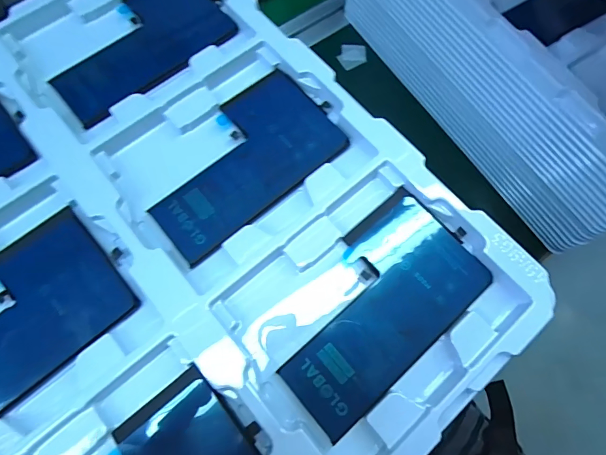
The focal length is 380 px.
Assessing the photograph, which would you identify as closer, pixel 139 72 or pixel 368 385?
pixel 368 385

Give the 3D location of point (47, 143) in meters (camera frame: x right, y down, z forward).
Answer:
(-0.132, -0.044, 0.197)

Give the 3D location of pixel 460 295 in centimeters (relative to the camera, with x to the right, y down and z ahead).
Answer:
(7.7, 3.3, 18.5)

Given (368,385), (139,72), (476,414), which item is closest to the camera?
(368,385)

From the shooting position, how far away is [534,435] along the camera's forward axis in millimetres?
923

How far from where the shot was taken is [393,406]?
0.17 metres

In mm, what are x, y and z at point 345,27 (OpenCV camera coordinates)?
(45, -214, 406)

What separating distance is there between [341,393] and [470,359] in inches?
2.40

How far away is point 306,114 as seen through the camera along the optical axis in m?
0.21

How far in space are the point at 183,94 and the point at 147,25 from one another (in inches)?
2.35

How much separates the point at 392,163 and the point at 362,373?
0.10 m

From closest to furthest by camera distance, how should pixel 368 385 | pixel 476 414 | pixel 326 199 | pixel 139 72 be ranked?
pixel 368 385, pixel 326 199, pixel 139 72, pixel 476 414

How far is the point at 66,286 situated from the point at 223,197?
0.278 ft

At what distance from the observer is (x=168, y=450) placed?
7.85 inches

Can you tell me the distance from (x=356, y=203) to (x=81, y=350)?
5.78 inches

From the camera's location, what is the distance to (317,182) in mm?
200

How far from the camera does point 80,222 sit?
191 mm

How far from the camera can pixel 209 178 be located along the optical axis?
20.1 centimetres

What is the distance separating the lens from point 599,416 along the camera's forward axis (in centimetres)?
94.7

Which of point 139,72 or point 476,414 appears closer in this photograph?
point 139,72

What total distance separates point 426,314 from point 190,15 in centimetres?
22.3

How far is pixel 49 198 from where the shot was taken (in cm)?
19.3
